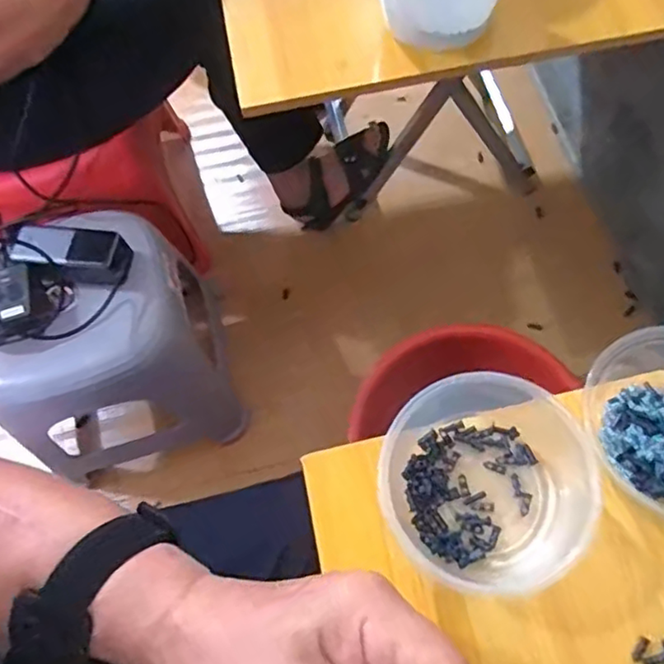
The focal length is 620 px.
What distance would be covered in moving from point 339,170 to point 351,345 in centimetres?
31.4

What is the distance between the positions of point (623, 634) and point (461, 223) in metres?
0.846

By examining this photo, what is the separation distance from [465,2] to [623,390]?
418 mm

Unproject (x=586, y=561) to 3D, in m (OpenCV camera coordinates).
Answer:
(0.179, 0.161, 0.430)

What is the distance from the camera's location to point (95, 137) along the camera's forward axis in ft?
3.043

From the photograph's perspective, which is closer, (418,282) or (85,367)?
(85,367)

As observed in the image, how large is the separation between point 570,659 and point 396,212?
0.869 meters

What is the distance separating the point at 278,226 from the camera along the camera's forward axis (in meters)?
1.225

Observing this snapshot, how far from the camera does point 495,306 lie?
42.65 inches

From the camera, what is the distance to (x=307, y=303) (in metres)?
1.153

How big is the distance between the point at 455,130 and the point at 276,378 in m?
0.562

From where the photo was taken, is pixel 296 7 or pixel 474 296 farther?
pixel 474 296

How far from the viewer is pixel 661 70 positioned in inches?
39.60

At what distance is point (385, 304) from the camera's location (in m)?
1.128

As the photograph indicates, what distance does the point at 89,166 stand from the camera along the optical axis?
3.027ft

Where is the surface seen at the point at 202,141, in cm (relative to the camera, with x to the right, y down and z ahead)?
(-28.4, -42.2, 137.5)

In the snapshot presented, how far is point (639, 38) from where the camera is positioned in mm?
657

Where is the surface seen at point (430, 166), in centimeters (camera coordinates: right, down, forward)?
(19.0, -32.0, 117.1)

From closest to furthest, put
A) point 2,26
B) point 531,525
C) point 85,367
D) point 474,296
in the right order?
point 531,525, point 2,26, point 85,367, point 474,296

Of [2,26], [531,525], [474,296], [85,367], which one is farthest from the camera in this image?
[474,296]

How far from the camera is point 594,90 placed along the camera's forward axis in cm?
111.9

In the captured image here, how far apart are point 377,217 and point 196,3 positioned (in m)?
0.476

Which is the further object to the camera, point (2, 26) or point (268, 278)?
point (268, 278)
